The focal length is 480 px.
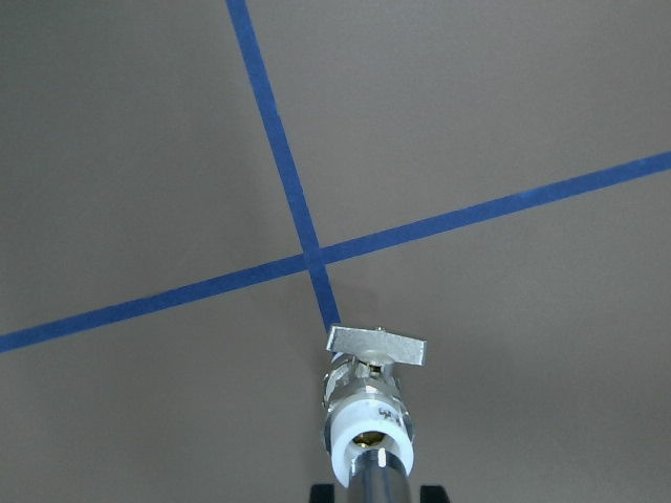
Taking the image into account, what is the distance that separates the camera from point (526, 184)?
274 mm

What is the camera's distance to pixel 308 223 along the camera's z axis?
276 millimetres

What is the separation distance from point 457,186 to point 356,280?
0.257 feet

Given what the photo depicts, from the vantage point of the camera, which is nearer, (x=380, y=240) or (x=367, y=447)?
(x=367, y=447)

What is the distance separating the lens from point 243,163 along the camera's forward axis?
0.271m

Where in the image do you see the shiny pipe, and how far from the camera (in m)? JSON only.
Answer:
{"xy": [375, 480], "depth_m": 0.165}

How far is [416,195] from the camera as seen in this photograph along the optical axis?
27.4cm

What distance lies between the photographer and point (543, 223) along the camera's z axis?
0.277 metres

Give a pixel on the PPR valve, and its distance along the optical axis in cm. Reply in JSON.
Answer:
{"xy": [367, 415], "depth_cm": 20.0}

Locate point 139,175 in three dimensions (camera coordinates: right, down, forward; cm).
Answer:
(-11.0, -4.2, 27.2)

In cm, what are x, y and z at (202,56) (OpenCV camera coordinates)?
(-7.2, -10.6, 26.3)

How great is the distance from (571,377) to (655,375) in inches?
2.01

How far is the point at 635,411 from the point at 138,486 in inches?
12.13

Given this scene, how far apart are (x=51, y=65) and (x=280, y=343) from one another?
0.200 meters

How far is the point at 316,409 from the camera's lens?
292mm

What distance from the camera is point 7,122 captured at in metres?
0.268

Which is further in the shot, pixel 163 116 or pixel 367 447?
pixel 163 116

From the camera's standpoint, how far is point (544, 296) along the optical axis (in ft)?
0.927
